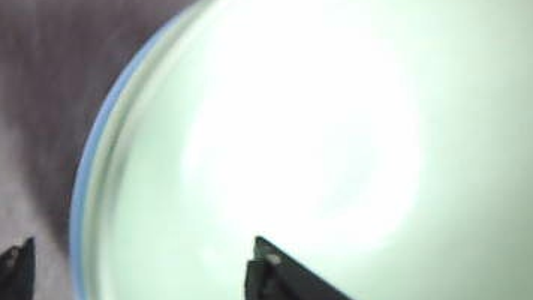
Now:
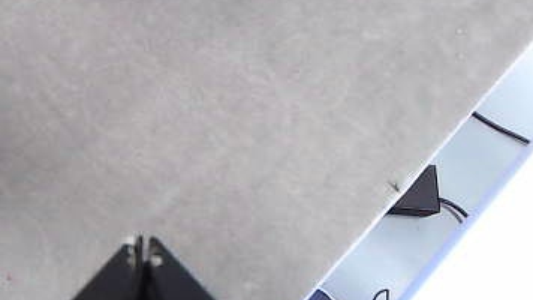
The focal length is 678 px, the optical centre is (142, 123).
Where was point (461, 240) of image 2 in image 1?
out of view
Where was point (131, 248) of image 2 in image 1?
on the gripper
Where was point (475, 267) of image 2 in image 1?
out of view
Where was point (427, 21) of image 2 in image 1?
out of view
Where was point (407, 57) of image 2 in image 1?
out of view
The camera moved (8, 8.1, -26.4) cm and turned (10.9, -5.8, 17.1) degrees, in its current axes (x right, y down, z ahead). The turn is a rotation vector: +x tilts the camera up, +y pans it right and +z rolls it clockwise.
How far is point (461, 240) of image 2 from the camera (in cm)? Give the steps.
Match in image 1: out of view, so can't triangulate
Estimated depth ≈ 49.6 cm
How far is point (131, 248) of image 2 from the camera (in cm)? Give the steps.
Match in image 1: it moves with the camera, so can't triangulate
Estimated depth ≈ 12.7 cm
